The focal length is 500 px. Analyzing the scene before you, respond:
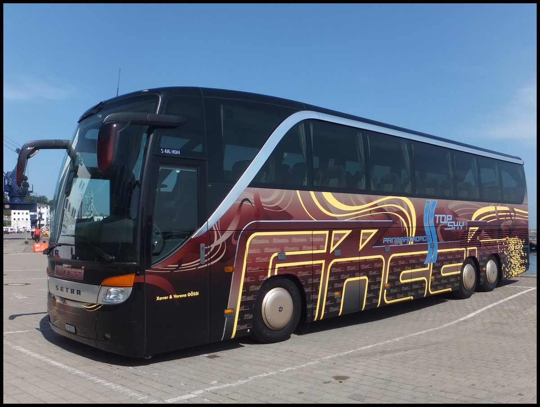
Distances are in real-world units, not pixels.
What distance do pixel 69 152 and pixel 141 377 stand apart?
367 cm

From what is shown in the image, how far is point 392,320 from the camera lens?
10703 millimetres

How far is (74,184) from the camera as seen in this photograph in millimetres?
7398

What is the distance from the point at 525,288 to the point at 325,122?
1075cm

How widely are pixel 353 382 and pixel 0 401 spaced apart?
392 cm

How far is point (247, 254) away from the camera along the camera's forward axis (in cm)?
773

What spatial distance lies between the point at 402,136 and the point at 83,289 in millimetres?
7521

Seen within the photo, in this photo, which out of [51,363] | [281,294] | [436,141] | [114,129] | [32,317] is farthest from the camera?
[436,141]

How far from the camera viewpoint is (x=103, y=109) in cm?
772

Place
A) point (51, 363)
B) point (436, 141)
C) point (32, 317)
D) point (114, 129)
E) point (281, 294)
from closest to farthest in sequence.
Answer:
point (114, 129) → point (51, 363) → point (281, 294) → point (32, 317) → point (436, 141)

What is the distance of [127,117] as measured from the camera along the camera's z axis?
6.39m

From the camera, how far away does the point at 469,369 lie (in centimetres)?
673

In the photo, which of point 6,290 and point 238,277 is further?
point 6,290

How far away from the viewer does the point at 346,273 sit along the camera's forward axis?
9.48 meters

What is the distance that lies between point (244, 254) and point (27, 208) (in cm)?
5780

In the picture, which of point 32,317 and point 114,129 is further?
point 32,317

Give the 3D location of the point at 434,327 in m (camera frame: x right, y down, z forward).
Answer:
(3.22, 2.42, 9.87)

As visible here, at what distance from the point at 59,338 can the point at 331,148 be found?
576 centimetres

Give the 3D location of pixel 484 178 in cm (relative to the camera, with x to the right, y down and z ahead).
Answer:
(610, -72, 1434)

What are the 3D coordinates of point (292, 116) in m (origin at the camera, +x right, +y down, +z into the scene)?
(0.38, -1.47, 8.55)

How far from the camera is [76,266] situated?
696 centimetres

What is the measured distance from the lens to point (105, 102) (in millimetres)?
7770

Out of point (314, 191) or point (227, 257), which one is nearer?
point (227, 257)
